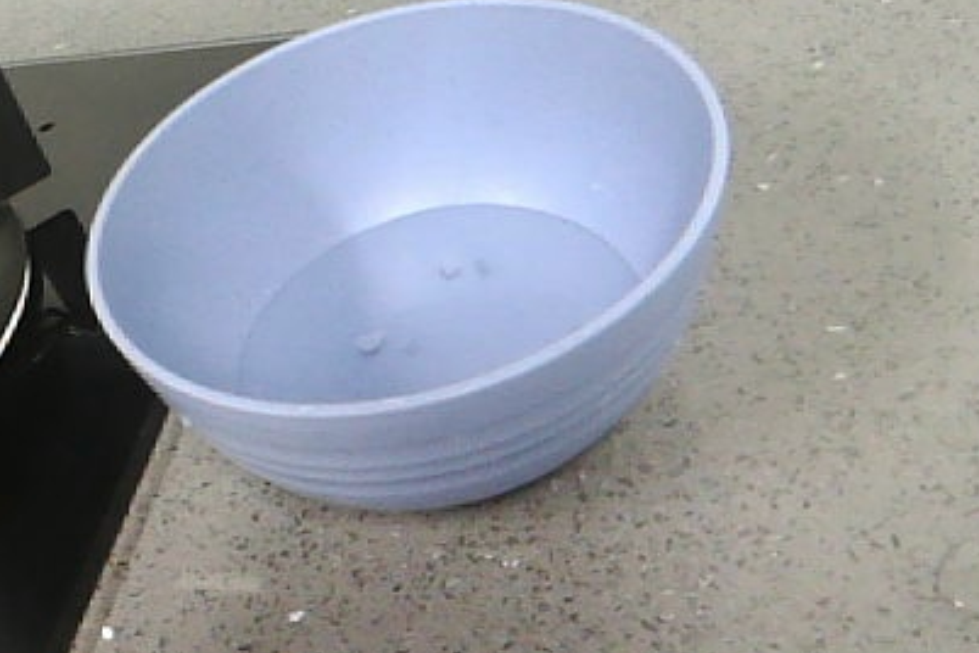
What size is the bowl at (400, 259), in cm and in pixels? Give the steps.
True size ≈ 14.1 cm
Edges: (88, 253), (707, 253)
Apparent size = 707 − 88 = 619 px
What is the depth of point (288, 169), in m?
0.34
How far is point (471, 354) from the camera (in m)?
0.32
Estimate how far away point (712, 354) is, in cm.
31.6
